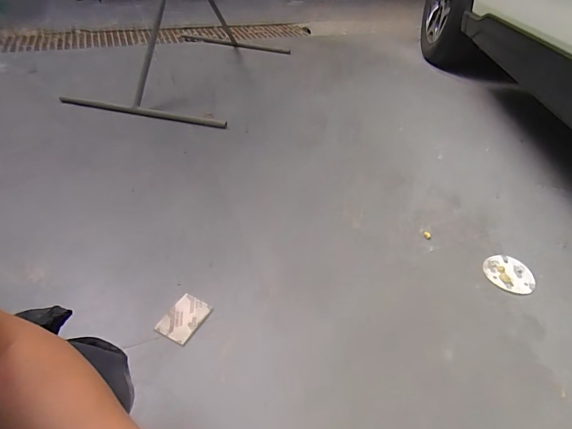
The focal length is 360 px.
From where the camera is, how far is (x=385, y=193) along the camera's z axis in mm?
1129

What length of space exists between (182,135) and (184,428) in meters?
1.195

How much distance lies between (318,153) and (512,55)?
3.181 ft

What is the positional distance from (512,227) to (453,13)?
1373 millimetres

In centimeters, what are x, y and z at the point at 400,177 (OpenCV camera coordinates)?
(38.4, -12.3, 119.4)

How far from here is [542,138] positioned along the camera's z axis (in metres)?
1.466

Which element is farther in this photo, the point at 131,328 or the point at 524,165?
the point at 524,165

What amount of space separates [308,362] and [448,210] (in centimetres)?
67.7

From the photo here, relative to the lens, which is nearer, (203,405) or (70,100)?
(203,405)

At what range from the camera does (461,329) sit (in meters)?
0.790

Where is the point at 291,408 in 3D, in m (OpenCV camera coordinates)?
(0.010, 0.356, 0.657)

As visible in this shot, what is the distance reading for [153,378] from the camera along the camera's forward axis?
2.236 ft

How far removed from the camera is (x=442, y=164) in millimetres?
1313

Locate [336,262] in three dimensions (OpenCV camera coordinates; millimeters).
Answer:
(134, 127, 940)

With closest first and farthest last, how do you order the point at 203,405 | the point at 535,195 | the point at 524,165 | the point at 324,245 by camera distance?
the point at 203,405, the point at 324,245, the point at 535,195, the point at 524,165

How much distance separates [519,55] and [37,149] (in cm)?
205.0

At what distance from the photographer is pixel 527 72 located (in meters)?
1.584

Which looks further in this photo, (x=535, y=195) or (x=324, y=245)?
(x=535, y=195)

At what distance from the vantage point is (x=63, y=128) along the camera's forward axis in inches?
60.46

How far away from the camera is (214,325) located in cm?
76.5

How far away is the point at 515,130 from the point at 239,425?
1618mm

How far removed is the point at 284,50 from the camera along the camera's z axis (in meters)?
2.480

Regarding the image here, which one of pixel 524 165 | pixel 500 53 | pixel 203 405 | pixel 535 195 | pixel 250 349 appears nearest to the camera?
pixel 203 405
